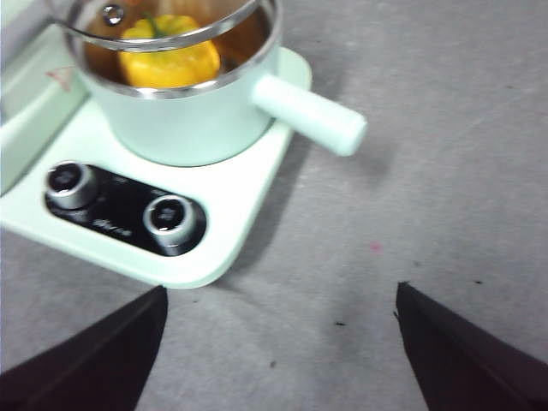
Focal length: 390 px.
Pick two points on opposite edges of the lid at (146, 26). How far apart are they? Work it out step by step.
Physical span ≈ 11.8 cm
Edges: (61, 26), (235, 26)
Apparent span = 235 − 61 = 174 px
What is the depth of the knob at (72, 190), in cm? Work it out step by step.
Physical span ≈ 3.7 cm
Edges: (72, 161), (72, 209)
Apparent span = 209 − 161 = 48 px
Depth = focal length × physical span ÷ apparent span = 390 × 3.7 ÷ 48 = 30.1 cm
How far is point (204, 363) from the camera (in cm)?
30.1
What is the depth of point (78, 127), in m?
0.337
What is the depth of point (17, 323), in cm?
31.2
